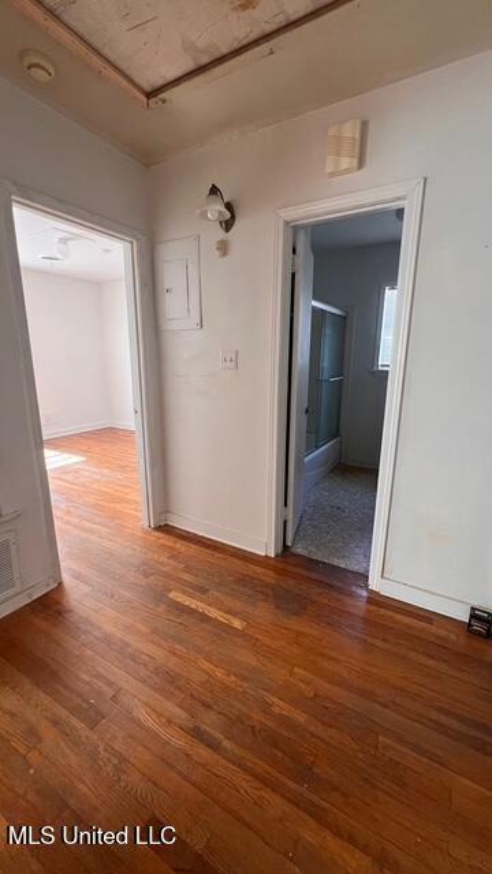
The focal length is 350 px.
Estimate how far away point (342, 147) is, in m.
1.649
